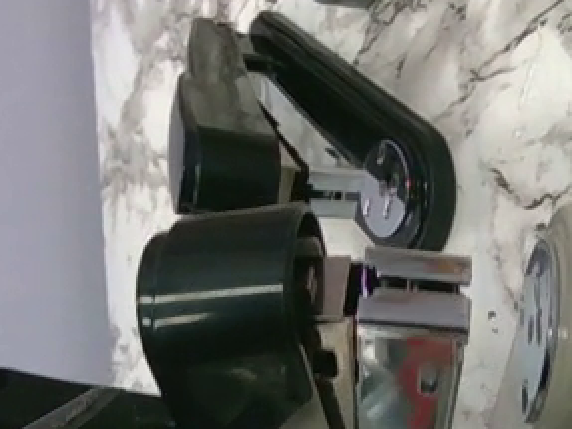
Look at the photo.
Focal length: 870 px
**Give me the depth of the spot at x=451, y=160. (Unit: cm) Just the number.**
24

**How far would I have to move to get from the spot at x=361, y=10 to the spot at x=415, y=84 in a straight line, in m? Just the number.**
0.05

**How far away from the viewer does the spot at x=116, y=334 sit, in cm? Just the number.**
68

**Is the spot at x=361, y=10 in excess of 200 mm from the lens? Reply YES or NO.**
YES

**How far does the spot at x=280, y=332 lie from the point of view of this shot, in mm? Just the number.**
124

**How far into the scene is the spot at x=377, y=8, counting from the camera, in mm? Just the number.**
280

